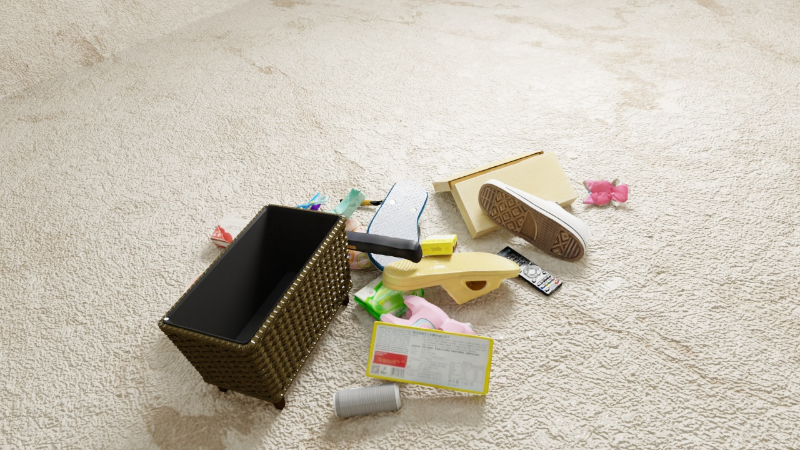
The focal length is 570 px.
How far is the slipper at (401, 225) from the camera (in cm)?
123.3
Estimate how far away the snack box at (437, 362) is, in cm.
94.6
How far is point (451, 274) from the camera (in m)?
1.058
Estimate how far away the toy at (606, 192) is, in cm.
127.5
